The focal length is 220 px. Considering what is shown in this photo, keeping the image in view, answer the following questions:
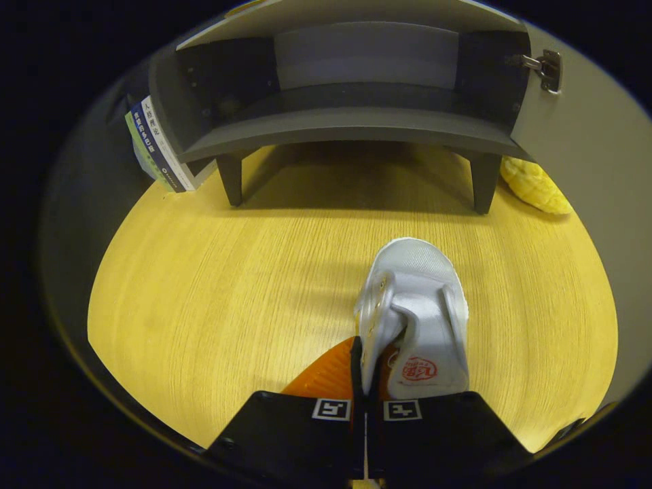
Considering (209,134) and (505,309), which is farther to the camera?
(209,134)

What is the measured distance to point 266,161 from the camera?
0.36m

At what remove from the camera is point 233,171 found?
0.25m

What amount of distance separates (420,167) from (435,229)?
0.12m

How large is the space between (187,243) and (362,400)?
31.0 cm

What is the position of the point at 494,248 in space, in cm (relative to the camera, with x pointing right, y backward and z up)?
(17.2, -18.2, -0.3)

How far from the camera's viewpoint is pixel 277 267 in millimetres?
224

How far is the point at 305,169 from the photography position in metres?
0.32

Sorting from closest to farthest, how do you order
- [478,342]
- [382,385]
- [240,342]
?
[382,385] → [478,342] → [240,342]

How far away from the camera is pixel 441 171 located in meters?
0.26

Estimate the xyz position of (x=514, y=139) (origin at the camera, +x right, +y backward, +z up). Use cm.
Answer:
(14.4, -11.1, 10.3)

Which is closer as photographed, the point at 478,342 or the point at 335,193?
the point at 478,342

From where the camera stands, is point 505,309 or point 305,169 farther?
point 305,169

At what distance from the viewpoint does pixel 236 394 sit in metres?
0.15

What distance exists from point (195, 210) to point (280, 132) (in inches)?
9.44

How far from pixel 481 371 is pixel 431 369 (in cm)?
9.8

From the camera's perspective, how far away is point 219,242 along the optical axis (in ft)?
0.87

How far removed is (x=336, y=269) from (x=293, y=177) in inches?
7.16

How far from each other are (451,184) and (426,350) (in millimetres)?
242

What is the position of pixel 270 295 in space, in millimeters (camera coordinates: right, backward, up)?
(-55, -208, -56)

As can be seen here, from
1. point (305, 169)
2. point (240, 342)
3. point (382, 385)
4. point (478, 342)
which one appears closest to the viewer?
point (382, 385)

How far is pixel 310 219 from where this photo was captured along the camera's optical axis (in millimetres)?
254

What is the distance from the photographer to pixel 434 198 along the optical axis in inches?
9.26
